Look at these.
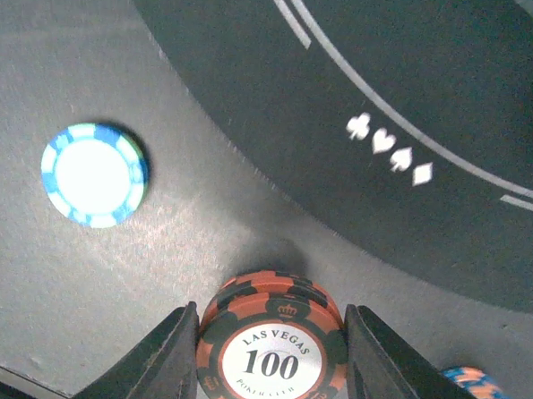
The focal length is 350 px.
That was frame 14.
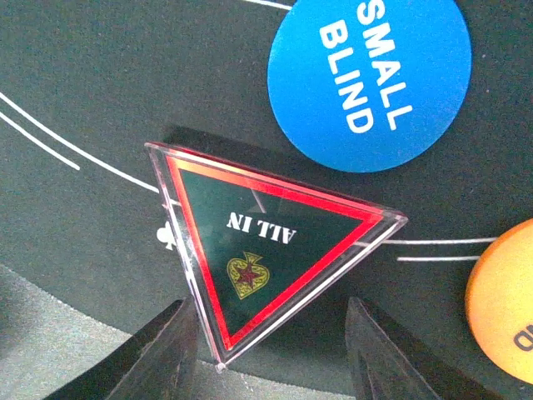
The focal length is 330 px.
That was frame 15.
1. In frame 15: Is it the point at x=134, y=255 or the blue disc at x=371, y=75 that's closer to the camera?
The blue disc at x=371, y=75.
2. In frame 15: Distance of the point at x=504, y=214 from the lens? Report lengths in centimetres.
8.4 centimetres.
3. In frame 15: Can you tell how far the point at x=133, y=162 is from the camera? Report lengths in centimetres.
9.7 centimetres.
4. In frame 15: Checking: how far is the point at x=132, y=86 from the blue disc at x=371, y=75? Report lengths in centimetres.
6.5 centimetres.
